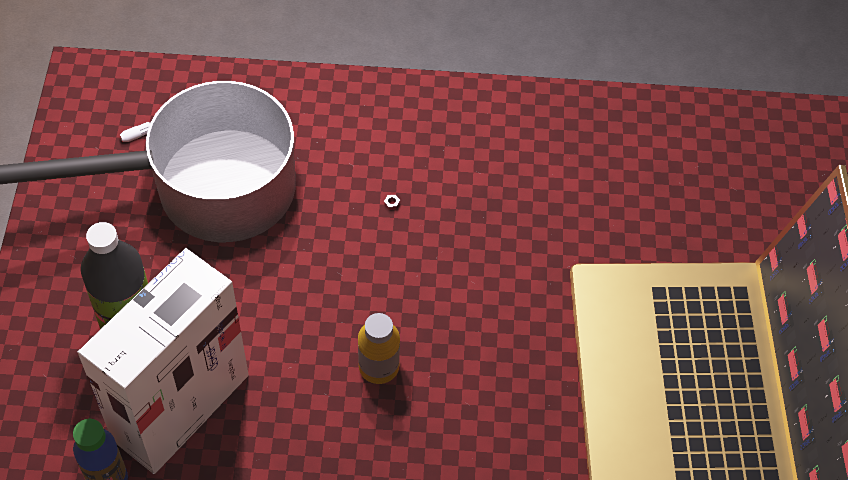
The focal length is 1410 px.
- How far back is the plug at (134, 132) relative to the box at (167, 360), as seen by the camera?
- 0.4 meters
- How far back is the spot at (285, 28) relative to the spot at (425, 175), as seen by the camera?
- 1.3 meters
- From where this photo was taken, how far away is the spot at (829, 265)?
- 1.5 meters
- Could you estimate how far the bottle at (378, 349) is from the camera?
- 1.5 meters
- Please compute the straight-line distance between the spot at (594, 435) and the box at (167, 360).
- 0.5 meters
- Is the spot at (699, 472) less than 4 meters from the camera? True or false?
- true
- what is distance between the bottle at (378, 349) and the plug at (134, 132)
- 0.5 meters
